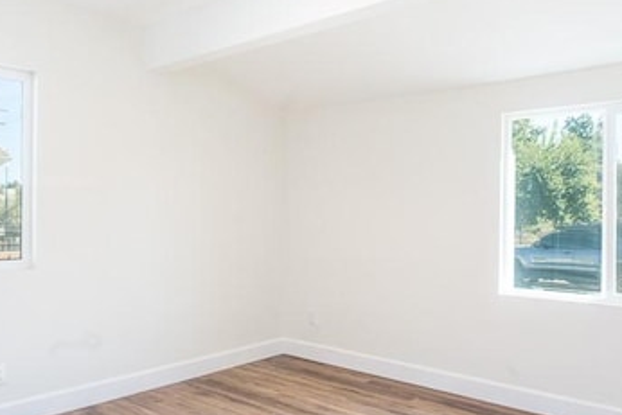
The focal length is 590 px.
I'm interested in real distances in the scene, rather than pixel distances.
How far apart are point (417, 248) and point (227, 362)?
69.8 inches

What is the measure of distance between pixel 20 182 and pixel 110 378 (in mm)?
1448

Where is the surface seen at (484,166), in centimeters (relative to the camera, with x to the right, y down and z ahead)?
(118, -28, 428)

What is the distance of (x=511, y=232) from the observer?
4.31 m

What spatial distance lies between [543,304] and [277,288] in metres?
2.21

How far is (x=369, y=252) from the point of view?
4833mm

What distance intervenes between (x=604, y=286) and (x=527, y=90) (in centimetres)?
134

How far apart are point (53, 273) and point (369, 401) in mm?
2281

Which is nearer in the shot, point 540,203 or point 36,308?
point 36,308

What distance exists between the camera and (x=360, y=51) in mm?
3944

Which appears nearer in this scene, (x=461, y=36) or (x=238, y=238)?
(x=461, y=36)

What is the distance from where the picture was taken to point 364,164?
16.0ft

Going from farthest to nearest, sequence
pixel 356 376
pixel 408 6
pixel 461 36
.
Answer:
pixel 356 376 > pixel 461 36 > pixel 408 6

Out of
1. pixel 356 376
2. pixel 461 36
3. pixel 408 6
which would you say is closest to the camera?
pixel 408 6

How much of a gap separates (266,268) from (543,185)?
229 centimetres

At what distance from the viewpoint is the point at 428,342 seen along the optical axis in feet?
14.8

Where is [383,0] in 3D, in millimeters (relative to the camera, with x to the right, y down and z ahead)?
(332, -979, 2870)

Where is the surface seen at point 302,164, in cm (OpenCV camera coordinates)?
(-9, -38, 526)

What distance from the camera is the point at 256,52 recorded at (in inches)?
164

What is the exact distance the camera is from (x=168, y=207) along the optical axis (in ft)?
14.0

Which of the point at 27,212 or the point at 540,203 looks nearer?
the point at 27,212

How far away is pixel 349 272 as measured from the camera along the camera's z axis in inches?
195

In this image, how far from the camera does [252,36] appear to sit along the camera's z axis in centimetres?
339
